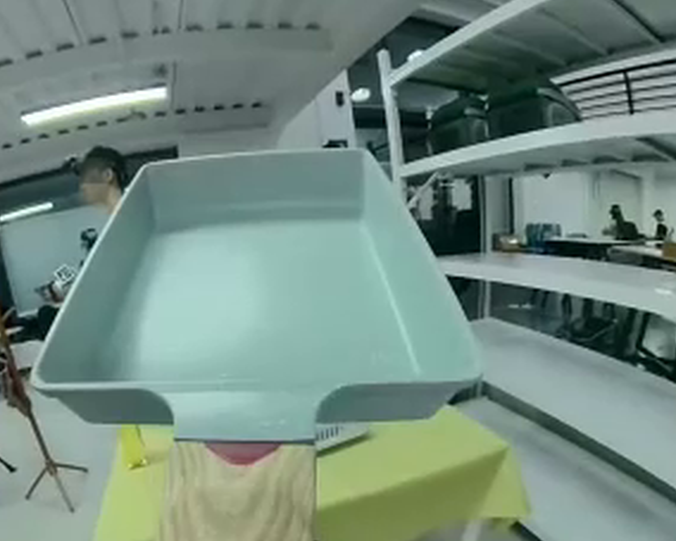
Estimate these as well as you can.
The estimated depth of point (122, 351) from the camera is 13.0 cm.
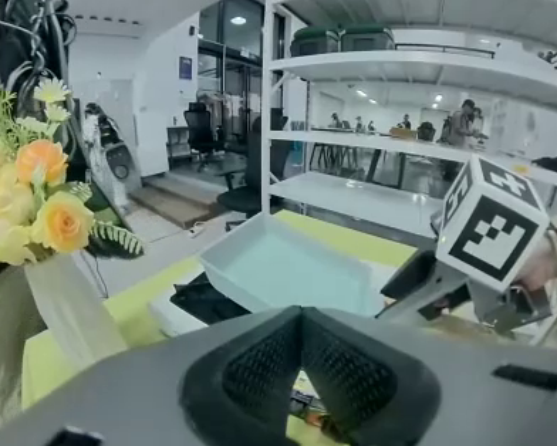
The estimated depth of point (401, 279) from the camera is 24.3 cm.
